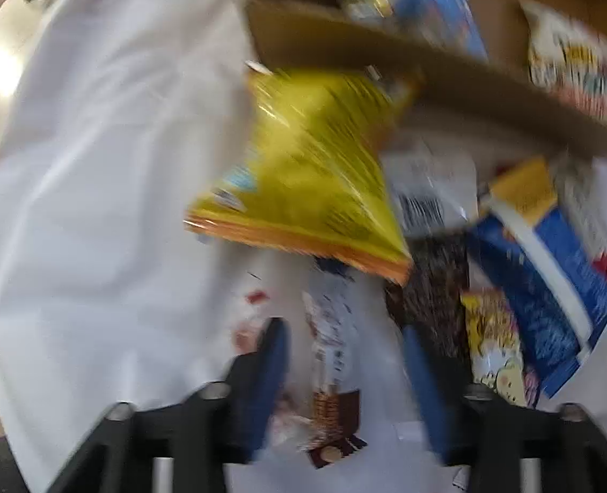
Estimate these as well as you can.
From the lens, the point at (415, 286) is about 6 inches away.
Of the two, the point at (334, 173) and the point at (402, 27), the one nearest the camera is the point at (334, 173).
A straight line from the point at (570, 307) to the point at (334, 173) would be 5 inches long.
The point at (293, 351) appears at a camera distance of 6 inches.
